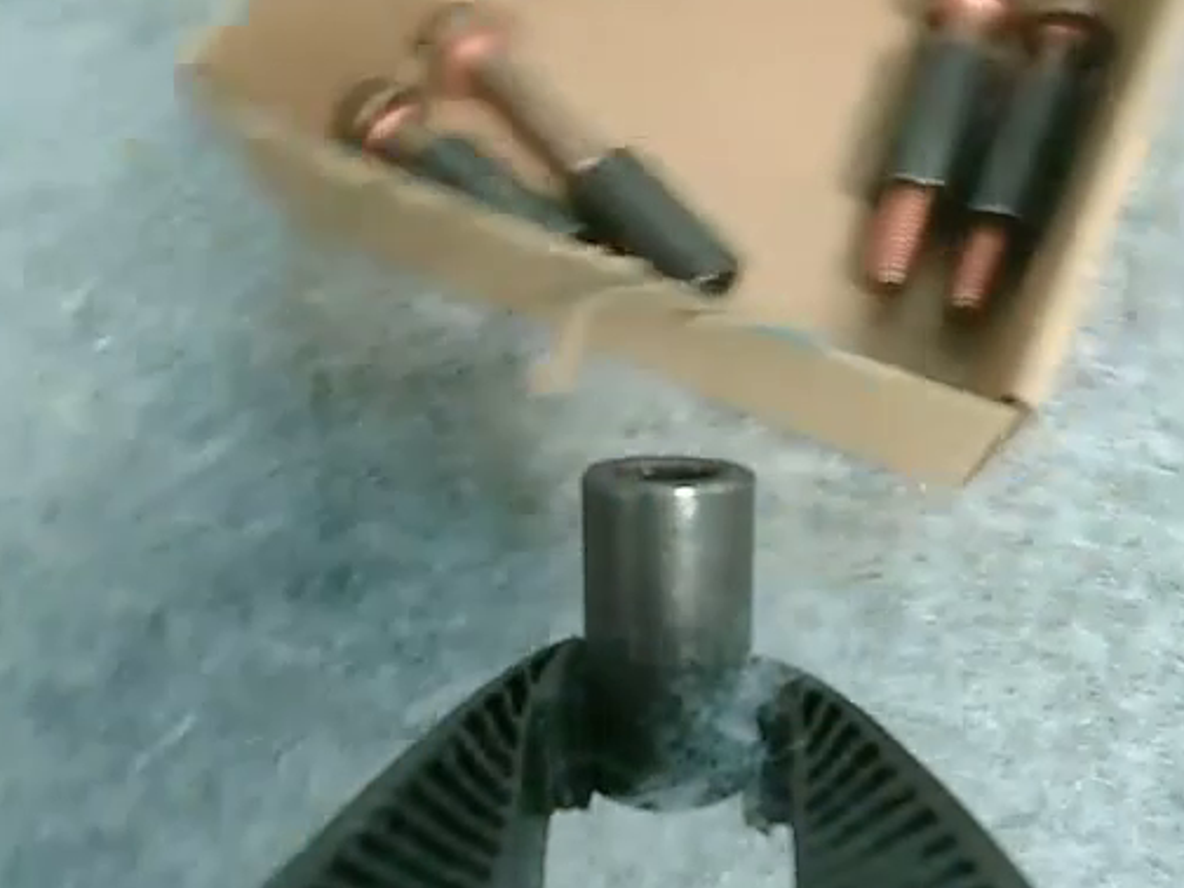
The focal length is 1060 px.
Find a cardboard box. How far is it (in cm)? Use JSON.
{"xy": [729, 41], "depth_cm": 23.9}
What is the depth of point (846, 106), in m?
0.23
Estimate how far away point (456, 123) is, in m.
0.23
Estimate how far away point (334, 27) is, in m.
0.21
